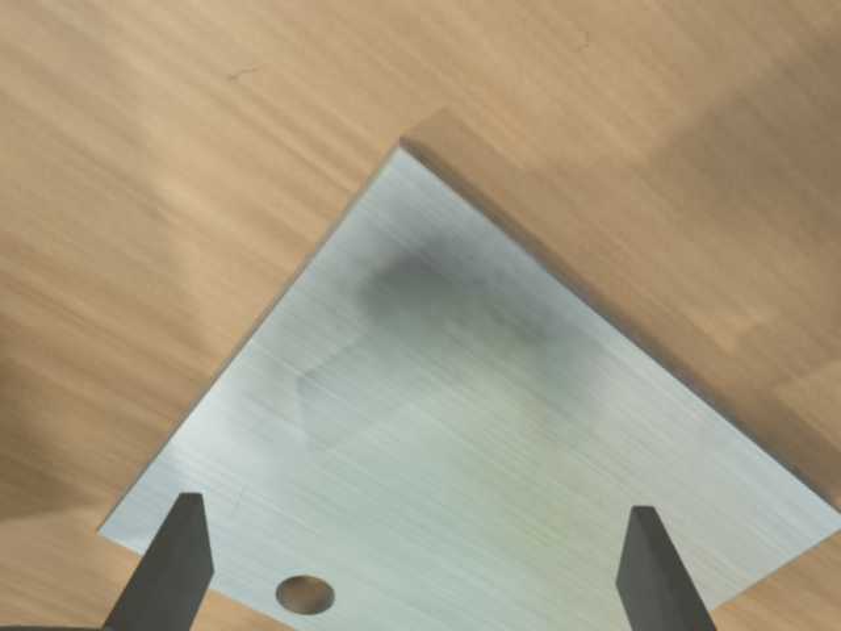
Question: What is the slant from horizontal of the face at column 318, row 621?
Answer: 1°

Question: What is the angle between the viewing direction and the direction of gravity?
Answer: 27°

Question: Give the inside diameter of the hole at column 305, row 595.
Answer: 14 mm

